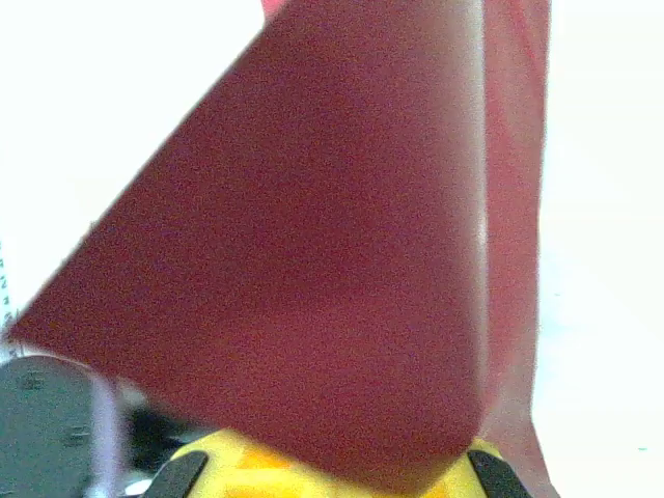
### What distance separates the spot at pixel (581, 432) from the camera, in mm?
290 mm

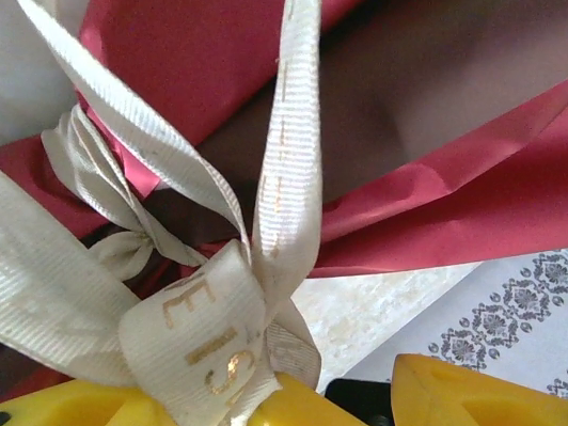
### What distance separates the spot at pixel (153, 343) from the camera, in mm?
70 mm

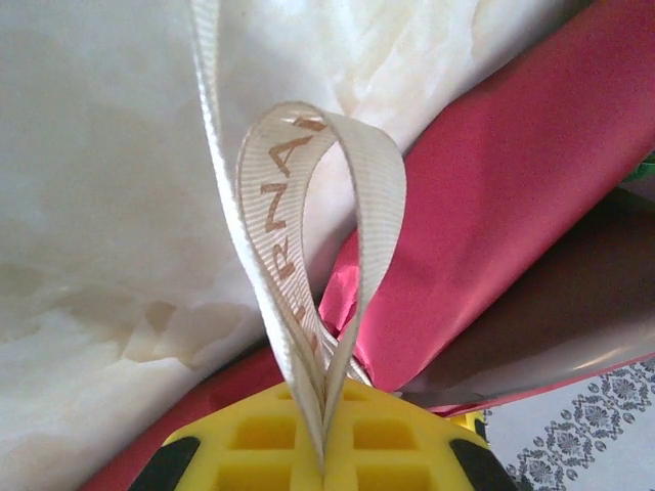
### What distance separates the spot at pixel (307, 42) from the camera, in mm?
77 mm

